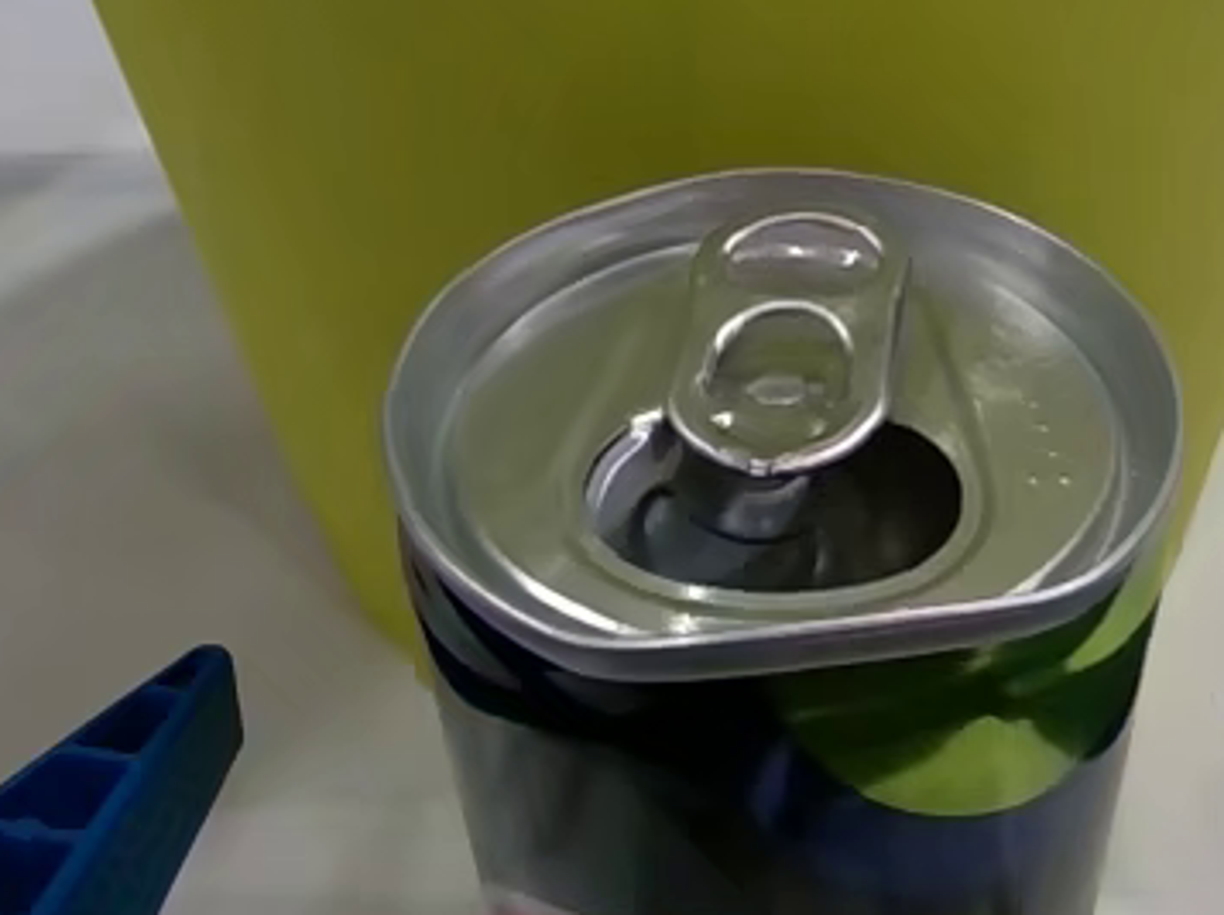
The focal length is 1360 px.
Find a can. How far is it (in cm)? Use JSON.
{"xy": [786, 649], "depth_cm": 7.2}
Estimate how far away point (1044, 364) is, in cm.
8.9
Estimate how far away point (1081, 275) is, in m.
0.096
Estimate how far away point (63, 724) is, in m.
0.194
